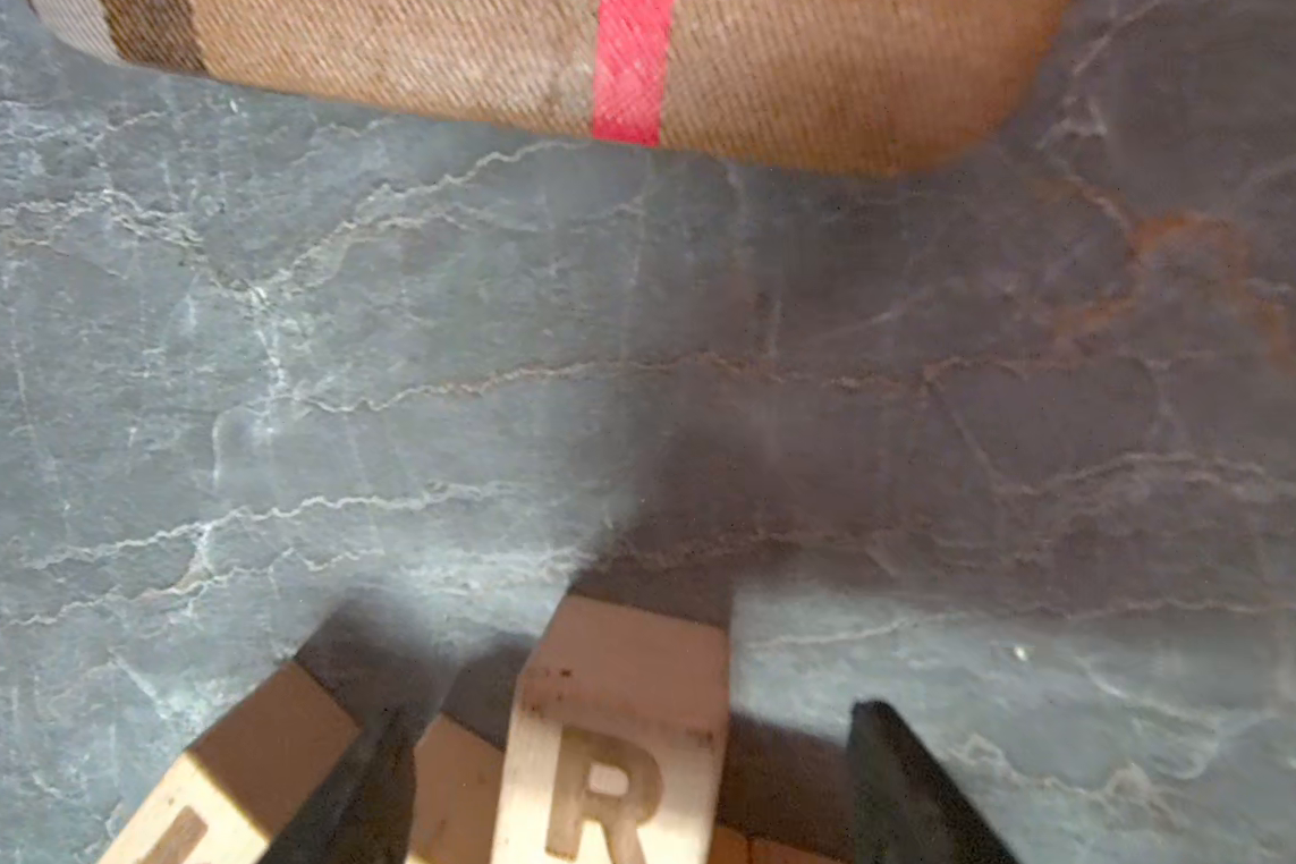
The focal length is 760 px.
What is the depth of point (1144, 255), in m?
0.121
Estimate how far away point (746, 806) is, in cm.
13.5
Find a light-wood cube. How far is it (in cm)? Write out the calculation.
Position in the image: (617, 728)
Opposite edges: (507, 750), (718, 784)
Span in the image = √((718 - 507)² + (784 - 750)²) = 214 px
Actual span ≈ 3.1 cm
Depth = focal length × actual span / span in the image = 760 × 3.1 / 214 = 11.0 cm
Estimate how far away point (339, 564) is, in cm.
14.5
